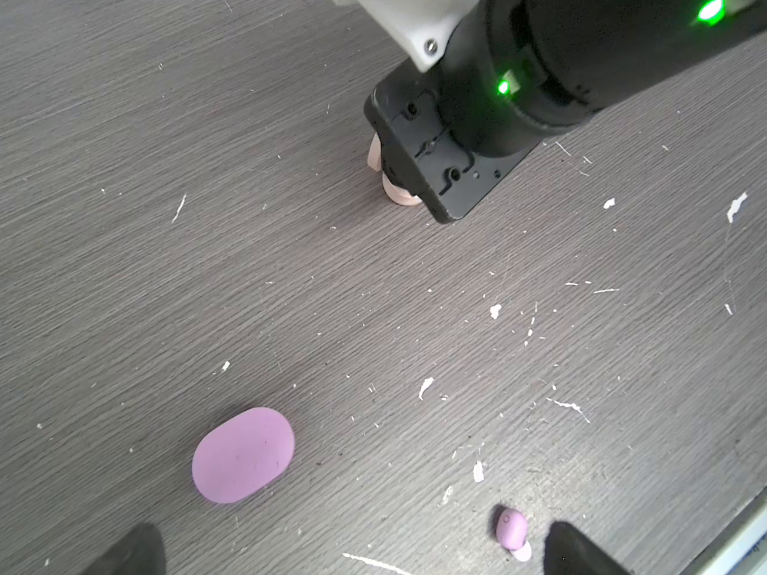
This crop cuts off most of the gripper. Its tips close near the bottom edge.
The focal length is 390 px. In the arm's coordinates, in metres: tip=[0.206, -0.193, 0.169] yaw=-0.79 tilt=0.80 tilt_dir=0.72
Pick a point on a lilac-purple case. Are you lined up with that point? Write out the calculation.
Lilac-purple case: pixel (242, 454)
Spot straight below the gripper: (328, 499)
Offset right in the picture ≈ -0.050 m
Offset up in the picture ≈ 0.025 m
Picture right, in the arm's axes = (cos(yaw), sin(yaw)) = (cos(-0.79), sin(-0.79)) = (0.704, -0.710)
Picture up, in the arm's axes = (-sin(yaw), cos(yaw)) = (0.710, 0.704)
Move = offset right × picture right + offset up × picture up = -0.050 × (0.704, -0.710) + 0.025 × (0.710, 0.704) = (-0.017, 0.053) m
Target = tip + move = (0.206, -0.193) + (-0.017, 0.053) = (0.189, -0.140) m
Distance to move = √((-0.017)² + 0.053²) = 0.056 m
Lined up (within 0.02 m)? 0.056 ≥ 0.02, so no
